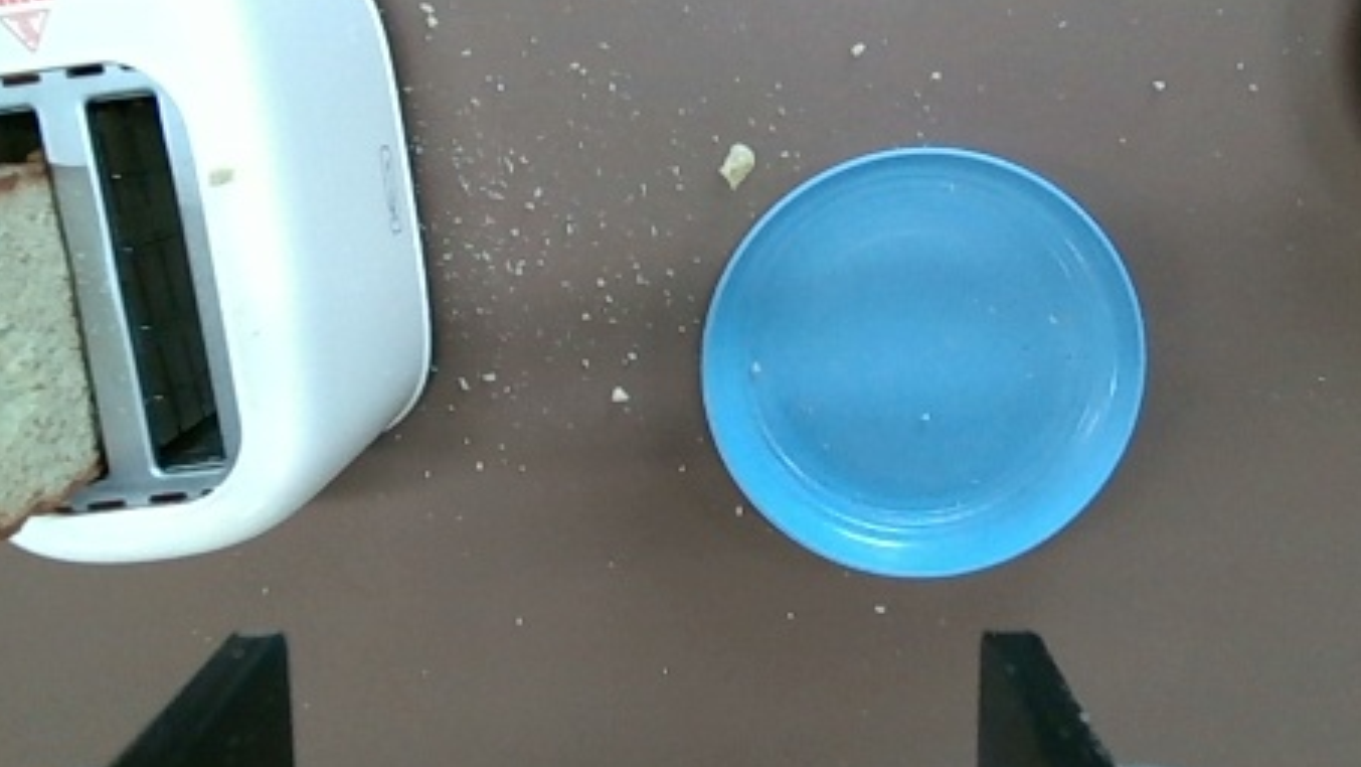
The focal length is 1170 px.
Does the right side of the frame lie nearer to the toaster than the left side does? No.
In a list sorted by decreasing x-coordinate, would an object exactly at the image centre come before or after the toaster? Before.
